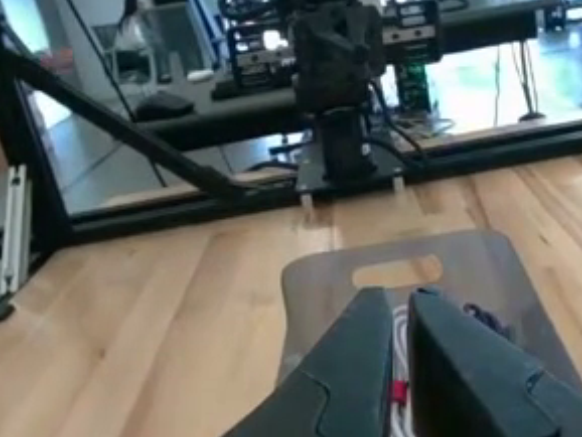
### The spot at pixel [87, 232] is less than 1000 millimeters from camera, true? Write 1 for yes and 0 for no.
1

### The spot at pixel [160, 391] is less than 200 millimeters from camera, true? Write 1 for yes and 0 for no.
0

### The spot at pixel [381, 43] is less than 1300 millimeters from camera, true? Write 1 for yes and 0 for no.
1

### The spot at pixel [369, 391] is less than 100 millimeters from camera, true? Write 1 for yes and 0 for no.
1

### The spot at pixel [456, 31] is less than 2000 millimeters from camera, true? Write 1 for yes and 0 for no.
1

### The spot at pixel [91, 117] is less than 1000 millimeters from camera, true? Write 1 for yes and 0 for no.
1

